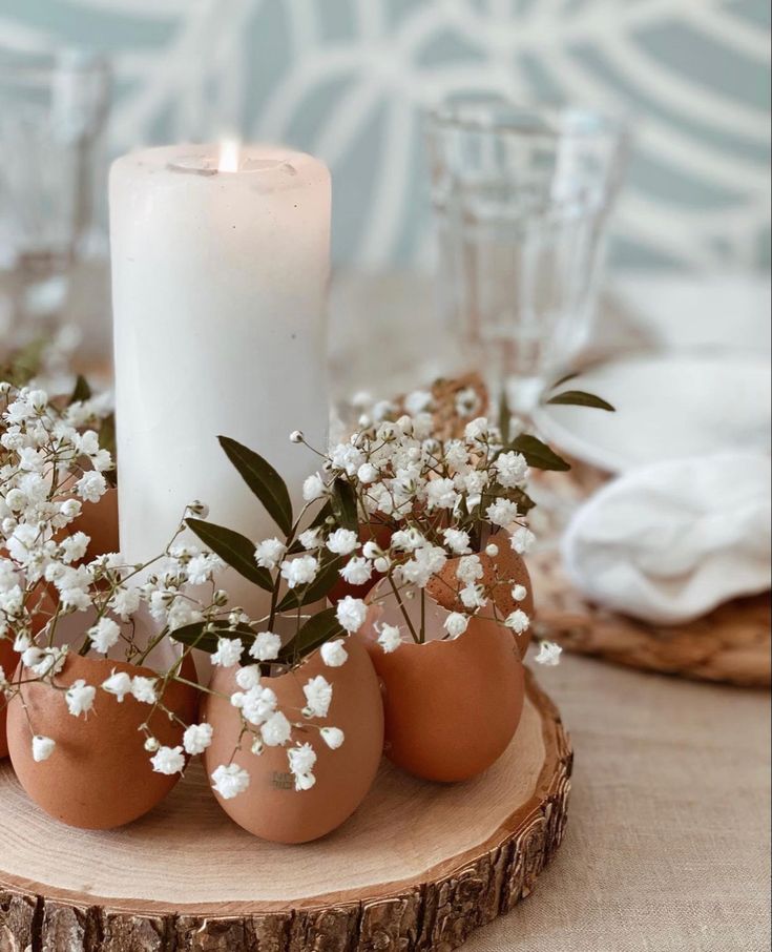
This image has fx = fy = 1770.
Which has the larger depth value, point (x=716, y=655) or the brown eggshell located at (x=331, y=765)?

point (x=716, y=655)

Measure point (x=38, y=707) to the brown eggshell located at (x=331, y=765), straight line.

7.7cm

What's the camera's distance to the white flower cluster located at (x=415, y=515)?

50.0cm

how far is it the green leaf located at (x=262, y=481) to the white flower cluster located at (x=415, y=515)

5.3cm

Give me the depth of the white pillar candle located at (x=214, y=331).

47.6cm

How far does point (x=207, y=461) lie from the point of view of this shot?

48.9cm

